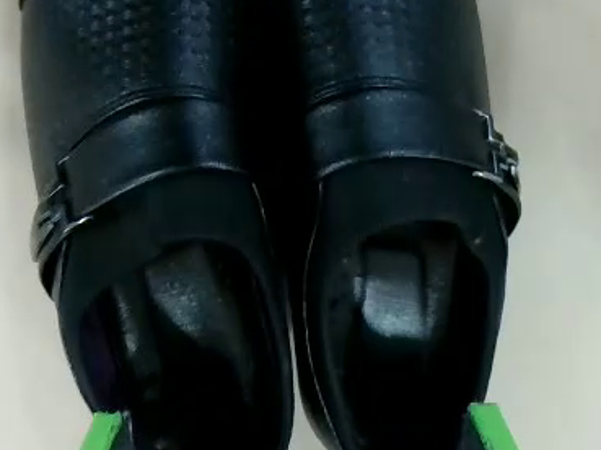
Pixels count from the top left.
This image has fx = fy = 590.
Operator: How far apart, point to point, are the spot at (67, 129) and the spot at (593, 374)? Answer in cm.
Robot: 29.5 centimeters
Operator: Which is the far one, the spot at (15, 343) or the spot at (140, 95)?
Robot: the spot at (15, 343)
Operator: distance the spot at (15, 343) and the spot at (267, 263)
Answer in cm.
Robot: 16.0 centimeters
Operator: Report the point-to-point distance between the spot at (109, 292) and the spot at (396, 160). Answer in cm.
Robot: 8.6 centimeters
Operator: I want to know how far the spot at (109, 292) is from the camera. Answer in cm.
Robot: 15.9 centimeters
Operator: Checking: how far is the spot at (267, 263) from my camera right now? Answer in cm.
Robot: 15.8 centimeters
Operator: Would you say the spot at (67, 129) or the spot at (593, 374) is farther from the camera?
Robot: the spot at (593, 374)
Operator: What depth does the camera see the spot at (396, 160) at? Answer in cm.
Robot: 15.3 centimeters
